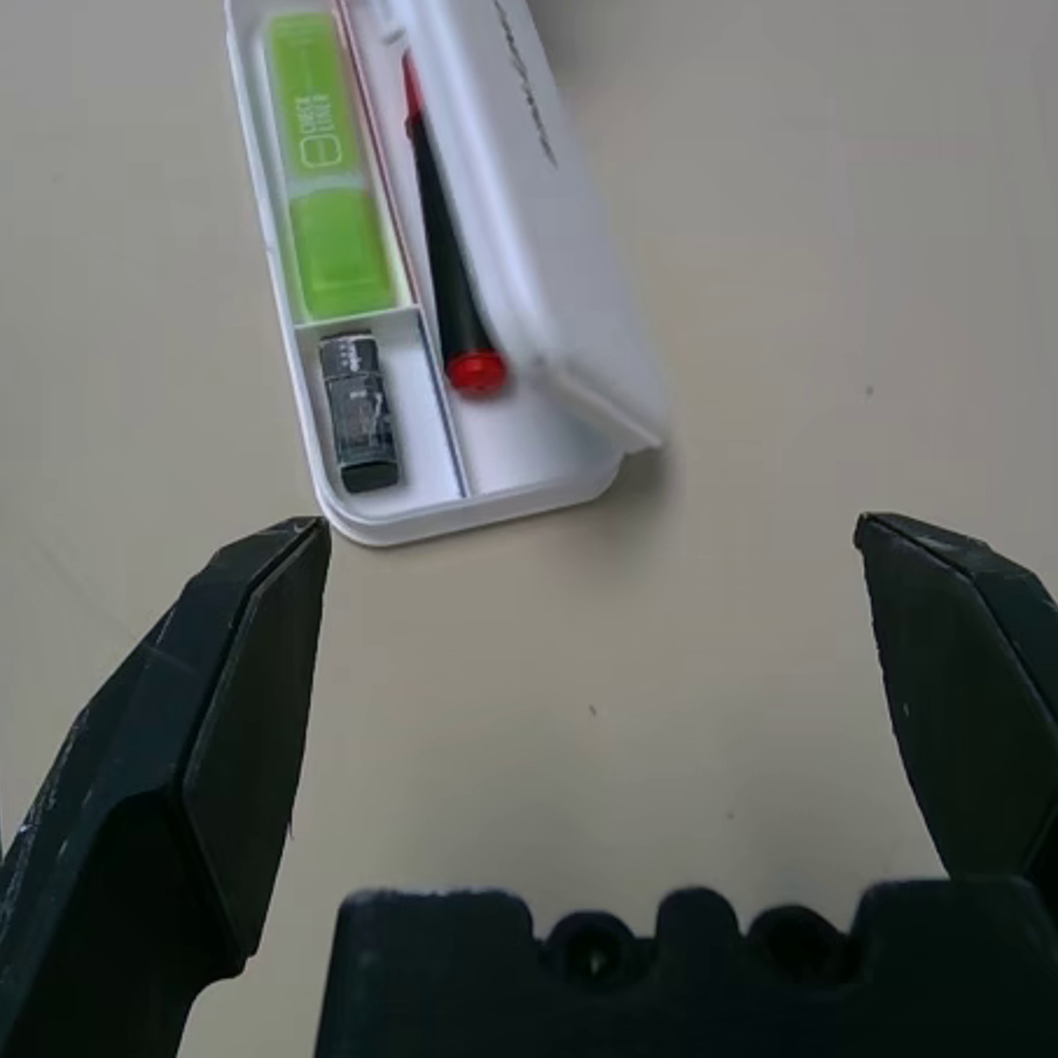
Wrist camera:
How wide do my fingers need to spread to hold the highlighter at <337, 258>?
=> Somewhere near 2.3 centimetres.
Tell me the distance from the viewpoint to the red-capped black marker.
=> Its depth is about 24.8 centimetres.
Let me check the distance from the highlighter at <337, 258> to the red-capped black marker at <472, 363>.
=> Approximately 5.3 centimetres.
